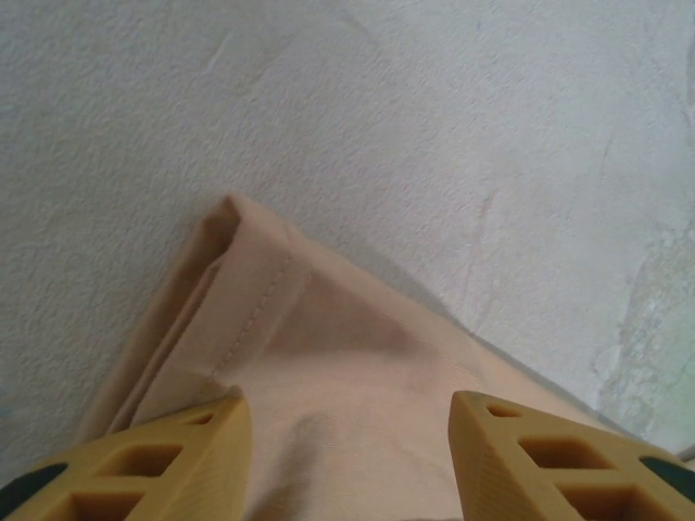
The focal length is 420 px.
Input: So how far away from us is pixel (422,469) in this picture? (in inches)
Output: About 5.6 in from the camera.
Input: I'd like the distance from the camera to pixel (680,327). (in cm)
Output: Its depth is about 24.7 cm.
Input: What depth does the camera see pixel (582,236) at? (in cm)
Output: I'd say 17.2 cm.
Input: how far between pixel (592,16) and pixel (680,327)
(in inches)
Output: About 7.6 in.
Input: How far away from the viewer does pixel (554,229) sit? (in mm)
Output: 160 mm or so.
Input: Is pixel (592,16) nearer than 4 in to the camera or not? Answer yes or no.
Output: No
